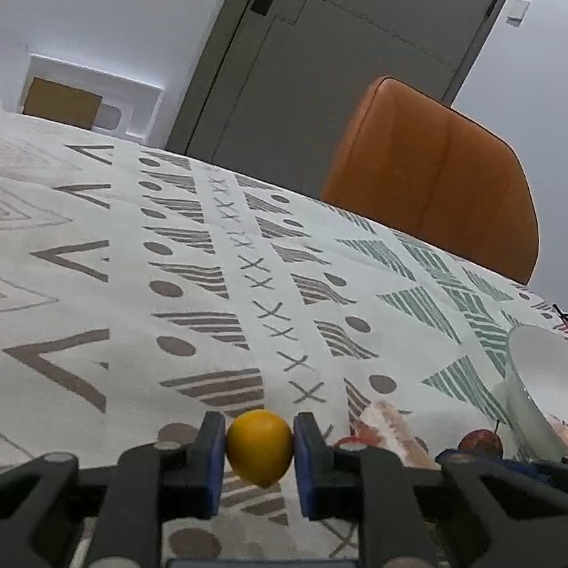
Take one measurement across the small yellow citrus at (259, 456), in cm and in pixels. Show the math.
True span ≈ 2.1 cm
Edge pixels: (259, 409), (259, 486)
Span in the image = 486 - 409 = 77 px
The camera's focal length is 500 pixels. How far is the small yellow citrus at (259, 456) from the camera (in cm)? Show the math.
Distance from the camera = focal length * true span / span in the image = 500 * 2.1 / 77 = 13.6 cm
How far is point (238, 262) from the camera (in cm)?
31.8
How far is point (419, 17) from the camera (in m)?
1.46
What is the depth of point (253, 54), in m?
1.47
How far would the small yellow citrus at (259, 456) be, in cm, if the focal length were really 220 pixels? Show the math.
Distance from the camera = focal length * true span / span in the image = 220 * 2.1 / 77 = 6.0 cm
